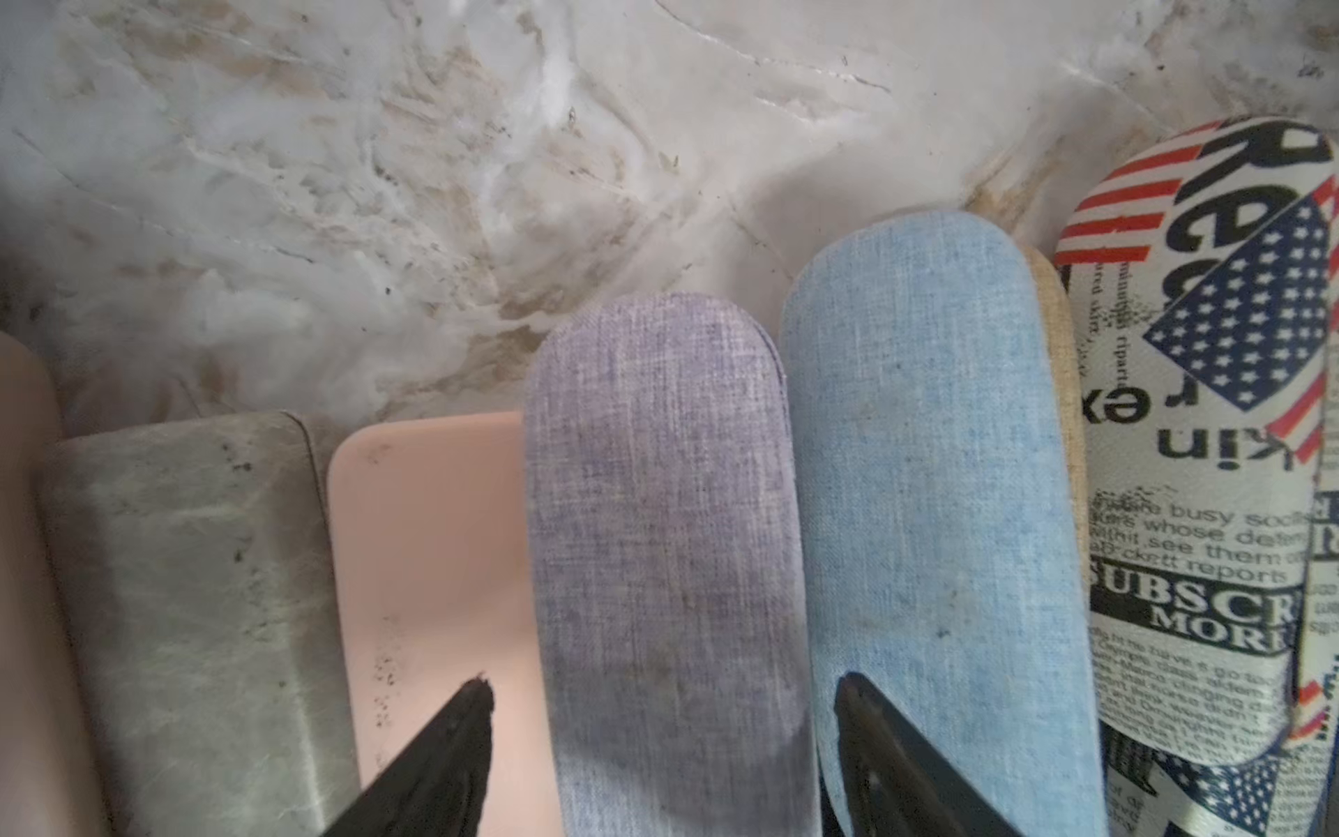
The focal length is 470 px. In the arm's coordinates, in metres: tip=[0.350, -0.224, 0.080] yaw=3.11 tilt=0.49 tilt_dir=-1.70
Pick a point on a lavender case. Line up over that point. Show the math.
Lavender case: at (655, 506)
Spot straight below the gripper: (662, 701)
Error right in the image ≈ -0.001 m
Error up in the image ≈ 0.038 m
Image right, in the arm's axes = (cos(yaw), sin(yaw)) = (cos(3.11), sin(3.11)) = (-1.000, 0.032)
Image up, in the arm's axes = (-sin(yaw), cos(yaw)) = (-0.032, -1.000)
Move = error right × image right + error up × image up = -0.001 × (-1.000, 0.032) + 0.038 × (-0.032, -1.000) = (0.000, -0.038) m
Target = tip + move = (0.350, -0.224) + (0.000, -0.038) = (0.350, -0.262) m
Distance to move = √(0.000² + (-0.038)²) = 0.038 m
Already lined up (within 0.02 m)? 0.038 ≥ 0.02, so no
